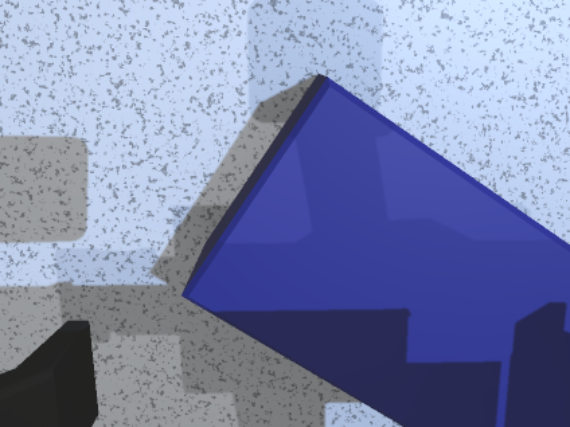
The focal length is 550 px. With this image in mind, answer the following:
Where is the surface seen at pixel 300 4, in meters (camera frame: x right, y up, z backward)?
(0.004, 0.051, -0.133)

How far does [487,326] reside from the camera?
0.381 ft

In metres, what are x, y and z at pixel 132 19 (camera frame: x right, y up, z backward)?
(-0.037, 0.048, -0.134)

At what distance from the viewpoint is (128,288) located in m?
0.153

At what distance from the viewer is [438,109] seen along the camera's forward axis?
0.139 meters

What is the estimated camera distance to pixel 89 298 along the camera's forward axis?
0.154m

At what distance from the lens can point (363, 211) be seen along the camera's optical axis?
10.9 centimetres

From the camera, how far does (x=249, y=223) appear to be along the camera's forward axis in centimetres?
11.0

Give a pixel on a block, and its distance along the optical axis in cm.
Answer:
[414, 289], 11.4 cm

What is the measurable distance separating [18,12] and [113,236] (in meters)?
0.060

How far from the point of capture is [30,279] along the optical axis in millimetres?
152

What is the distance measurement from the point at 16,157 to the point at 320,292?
8.7 cm

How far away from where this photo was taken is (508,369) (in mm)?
119
